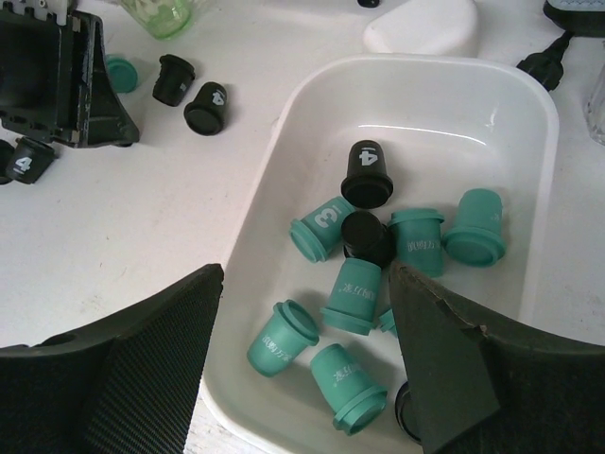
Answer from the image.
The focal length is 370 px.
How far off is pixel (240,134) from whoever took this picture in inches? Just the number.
13.4

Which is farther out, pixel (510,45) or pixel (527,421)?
pixel (510,45)

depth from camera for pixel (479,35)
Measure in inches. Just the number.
12.1

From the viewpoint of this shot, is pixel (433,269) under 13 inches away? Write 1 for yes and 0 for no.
1

